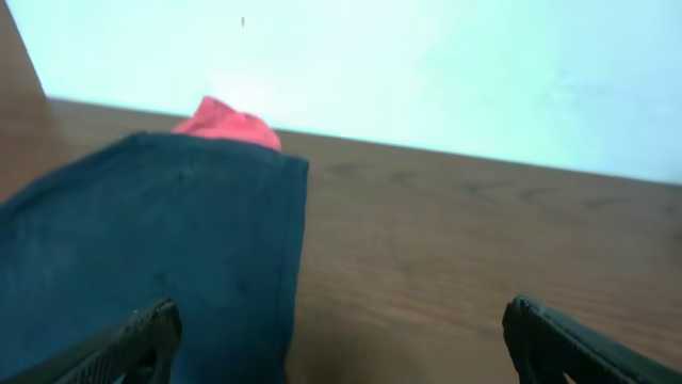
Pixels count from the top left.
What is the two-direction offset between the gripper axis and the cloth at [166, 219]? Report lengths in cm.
left by 16 centimetres; down by 9 centimetres

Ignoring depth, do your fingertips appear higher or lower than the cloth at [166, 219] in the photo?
lower

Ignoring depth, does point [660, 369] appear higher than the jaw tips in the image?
no

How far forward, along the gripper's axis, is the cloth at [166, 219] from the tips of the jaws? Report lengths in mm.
198 millimetres

